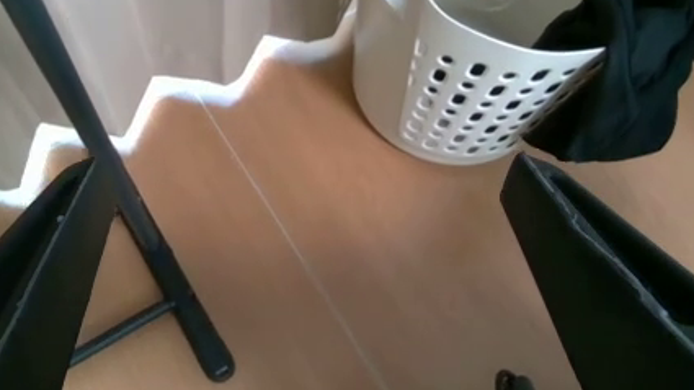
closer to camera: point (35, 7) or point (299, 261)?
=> point (35, 7)
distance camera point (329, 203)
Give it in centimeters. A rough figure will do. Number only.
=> 83
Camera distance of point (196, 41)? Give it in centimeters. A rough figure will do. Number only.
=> 76
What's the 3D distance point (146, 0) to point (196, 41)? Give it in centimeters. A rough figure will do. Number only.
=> 9
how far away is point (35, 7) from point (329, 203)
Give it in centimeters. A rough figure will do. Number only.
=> 57
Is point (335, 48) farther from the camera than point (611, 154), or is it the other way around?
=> point (335, 48)
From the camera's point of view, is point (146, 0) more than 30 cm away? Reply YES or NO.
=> YES
